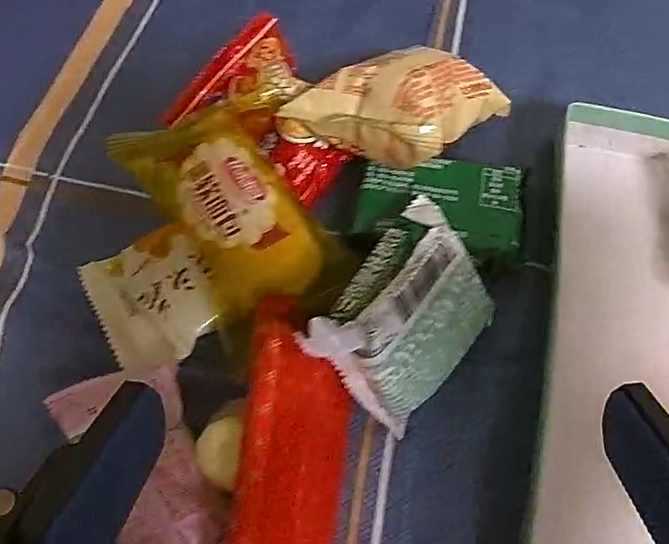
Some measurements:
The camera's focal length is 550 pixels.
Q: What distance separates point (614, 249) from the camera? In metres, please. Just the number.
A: 0.228
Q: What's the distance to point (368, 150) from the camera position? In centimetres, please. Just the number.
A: 21.1
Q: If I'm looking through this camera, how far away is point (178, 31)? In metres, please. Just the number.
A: 0.304
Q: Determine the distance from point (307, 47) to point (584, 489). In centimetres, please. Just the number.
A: 26.1
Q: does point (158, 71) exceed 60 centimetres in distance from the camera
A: no
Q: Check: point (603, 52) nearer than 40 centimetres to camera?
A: yes
